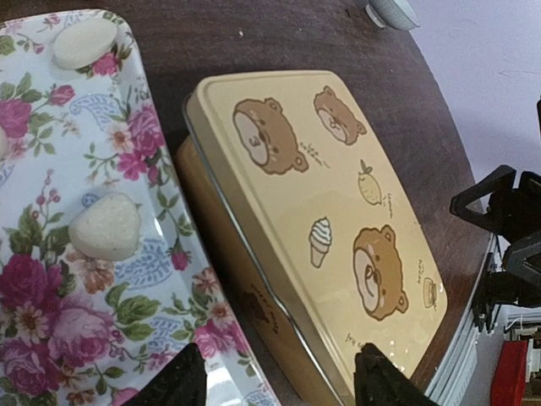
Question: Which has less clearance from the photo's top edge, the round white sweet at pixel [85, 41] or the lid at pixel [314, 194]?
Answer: the round white sweet

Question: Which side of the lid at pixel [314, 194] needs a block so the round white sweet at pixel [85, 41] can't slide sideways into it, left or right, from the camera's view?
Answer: left

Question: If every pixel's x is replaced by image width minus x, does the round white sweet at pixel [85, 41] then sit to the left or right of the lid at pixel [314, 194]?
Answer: right

